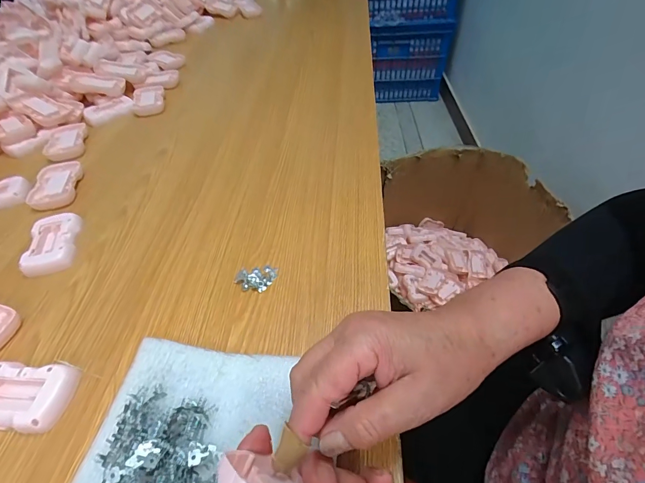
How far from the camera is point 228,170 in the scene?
1.663ft

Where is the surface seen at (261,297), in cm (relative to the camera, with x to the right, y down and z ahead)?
(-6.3, 5.9, 35.7)

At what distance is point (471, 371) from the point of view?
202 millimetres

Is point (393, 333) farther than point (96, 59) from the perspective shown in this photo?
No

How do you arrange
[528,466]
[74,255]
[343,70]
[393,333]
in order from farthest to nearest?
[343,70] → [74,255] → [528,466] → [393,333]

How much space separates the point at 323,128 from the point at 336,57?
0.136m

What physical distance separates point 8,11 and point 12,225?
72.6 centimetres

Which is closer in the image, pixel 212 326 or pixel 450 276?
pixel 212 326

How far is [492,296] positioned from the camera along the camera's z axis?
0.243m

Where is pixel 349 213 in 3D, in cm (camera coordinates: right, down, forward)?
(3.4, -3.6, 44.1)

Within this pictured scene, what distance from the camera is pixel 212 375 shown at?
294 mm

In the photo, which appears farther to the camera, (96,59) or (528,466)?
(96,59)

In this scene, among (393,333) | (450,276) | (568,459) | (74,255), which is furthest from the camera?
(450,276)

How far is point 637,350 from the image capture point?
213 mm

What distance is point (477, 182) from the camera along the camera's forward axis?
1.065m

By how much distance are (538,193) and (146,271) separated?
3.158ft

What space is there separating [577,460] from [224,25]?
45.54 inches

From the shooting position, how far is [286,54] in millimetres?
1183

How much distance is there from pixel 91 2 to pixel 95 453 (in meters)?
1.056

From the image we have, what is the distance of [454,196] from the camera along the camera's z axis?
1106 mm

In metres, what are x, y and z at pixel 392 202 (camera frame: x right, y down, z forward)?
(0.229, -0.129, 1.131)

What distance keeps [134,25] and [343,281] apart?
92.3cm

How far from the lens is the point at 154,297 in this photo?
1.202ft
